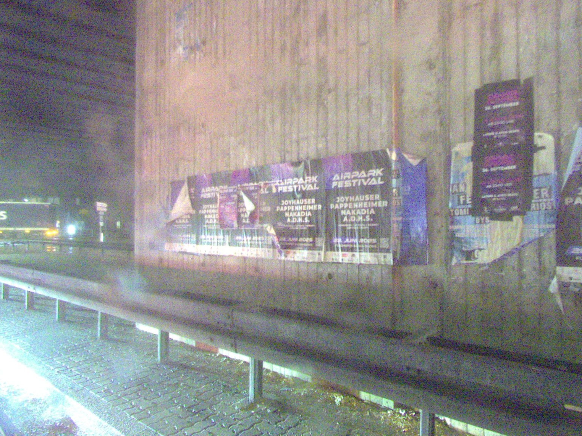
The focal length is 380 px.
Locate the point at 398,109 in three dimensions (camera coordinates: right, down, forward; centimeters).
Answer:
(77, -76, 274)

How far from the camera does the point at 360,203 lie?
2.95 meters

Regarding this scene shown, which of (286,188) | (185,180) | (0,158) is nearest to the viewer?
(286,188)

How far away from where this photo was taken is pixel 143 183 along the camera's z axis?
16.1 feet

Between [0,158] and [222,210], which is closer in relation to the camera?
[222,210]

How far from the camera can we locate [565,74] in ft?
6.98

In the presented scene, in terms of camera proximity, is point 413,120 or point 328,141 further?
point 328,141

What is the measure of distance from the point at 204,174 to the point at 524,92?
117 inches

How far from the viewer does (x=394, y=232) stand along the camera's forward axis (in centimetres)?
274

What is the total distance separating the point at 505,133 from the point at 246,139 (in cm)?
226

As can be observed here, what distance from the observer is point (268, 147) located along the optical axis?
353 centimetres

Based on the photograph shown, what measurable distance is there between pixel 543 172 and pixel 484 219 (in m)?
0.41

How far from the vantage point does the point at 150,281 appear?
9.55 metres

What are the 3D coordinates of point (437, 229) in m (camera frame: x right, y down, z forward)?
(1.00, 0.08, 2.59)

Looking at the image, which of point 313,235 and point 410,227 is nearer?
point 410,227

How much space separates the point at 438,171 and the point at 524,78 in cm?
71

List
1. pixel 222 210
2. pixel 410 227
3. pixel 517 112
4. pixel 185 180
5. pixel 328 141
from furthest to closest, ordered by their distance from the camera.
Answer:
1. pixel 185 180
2. pixel 222 210
3. pixel 328 141
4. pixel 410 227
5. pixel 517 112

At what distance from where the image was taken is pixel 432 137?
2.63 metres

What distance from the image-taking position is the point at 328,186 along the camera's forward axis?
3.08m

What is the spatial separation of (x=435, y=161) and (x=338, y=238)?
2.99 ft

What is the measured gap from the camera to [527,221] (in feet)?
7.30

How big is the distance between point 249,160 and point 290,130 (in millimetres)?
543

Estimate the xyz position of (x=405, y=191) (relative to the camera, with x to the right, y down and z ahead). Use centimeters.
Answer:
(82, -19, 274)
